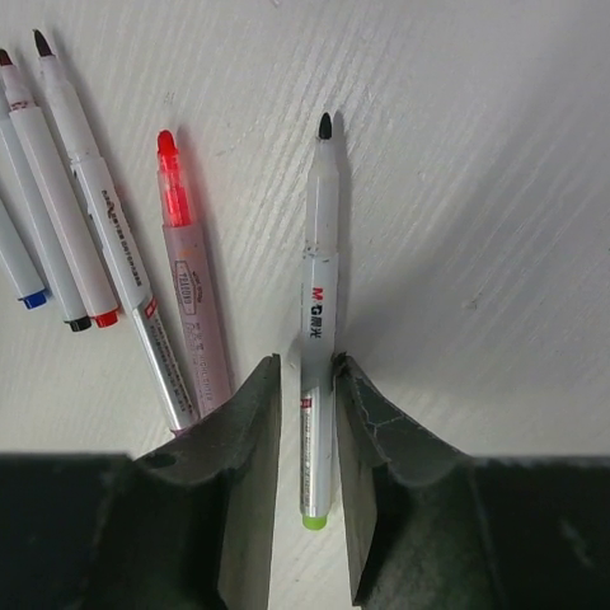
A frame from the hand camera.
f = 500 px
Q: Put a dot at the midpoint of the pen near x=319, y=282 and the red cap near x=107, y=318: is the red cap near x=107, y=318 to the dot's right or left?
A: left
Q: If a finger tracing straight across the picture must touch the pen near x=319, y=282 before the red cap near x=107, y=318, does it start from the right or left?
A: right
